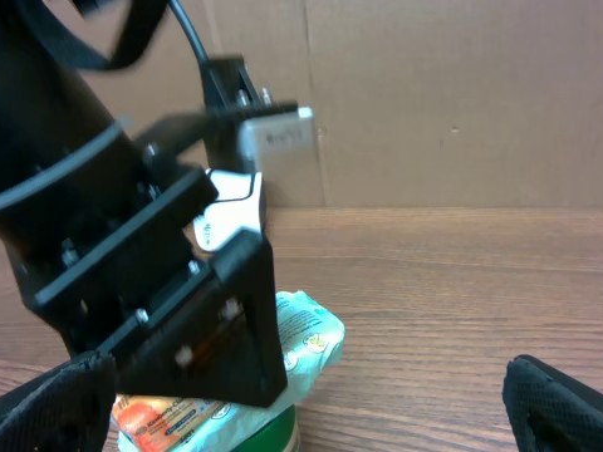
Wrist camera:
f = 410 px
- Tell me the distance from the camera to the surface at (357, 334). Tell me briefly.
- Its depth is about 376 mm.
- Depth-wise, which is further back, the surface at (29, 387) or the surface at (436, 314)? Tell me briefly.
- The surface at (436, 314) is the farther one.
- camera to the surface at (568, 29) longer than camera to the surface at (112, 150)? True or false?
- true
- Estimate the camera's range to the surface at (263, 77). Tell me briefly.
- I'd estimate 596 mm.
